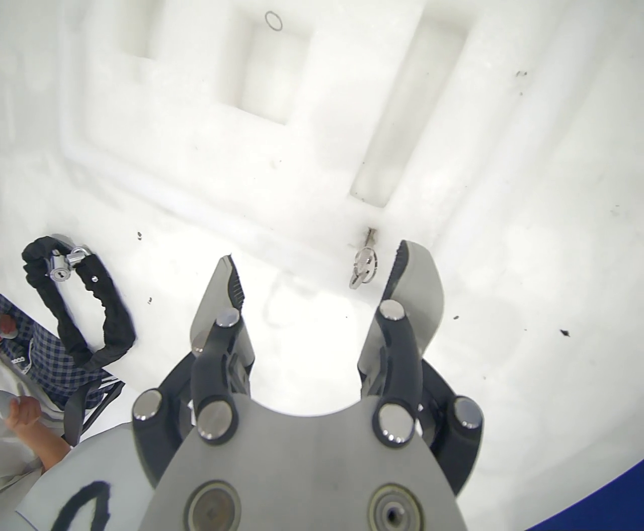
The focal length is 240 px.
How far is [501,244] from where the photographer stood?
0.499 feet

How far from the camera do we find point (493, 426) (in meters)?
0.20

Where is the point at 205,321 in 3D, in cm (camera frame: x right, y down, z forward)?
(-4.4, 2.7, 9.5)

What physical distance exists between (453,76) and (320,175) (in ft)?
0.26

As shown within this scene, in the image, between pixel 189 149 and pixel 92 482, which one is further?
pixel 92 482

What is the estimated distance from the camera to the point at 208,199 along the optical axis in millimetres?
166

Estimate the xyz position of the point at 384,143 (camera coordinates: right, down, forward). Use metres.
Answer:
(0.036, -0.059, 0.126)

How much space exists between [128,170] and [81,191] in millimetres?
146

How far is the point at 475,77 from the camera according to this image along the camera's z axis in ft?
0.34

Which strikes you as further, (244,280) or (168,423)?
(244,280)

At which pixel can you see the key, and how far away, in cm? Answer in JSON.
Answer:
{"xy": [363, 264], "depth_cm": 14.6}

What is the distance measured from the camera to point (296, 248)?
0.518 ft

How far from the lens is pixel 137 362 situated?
1.126ft

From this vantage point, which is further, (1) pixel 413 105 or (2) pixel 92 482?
(2) pixel 92 482

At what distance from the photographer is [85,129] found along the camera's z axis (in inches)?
6.89

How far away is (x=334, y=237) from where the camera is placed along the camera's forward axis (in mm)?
150

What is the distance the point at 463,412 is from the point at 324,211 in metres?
0.12

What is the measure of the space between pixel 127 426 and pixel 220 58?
60.1 cm
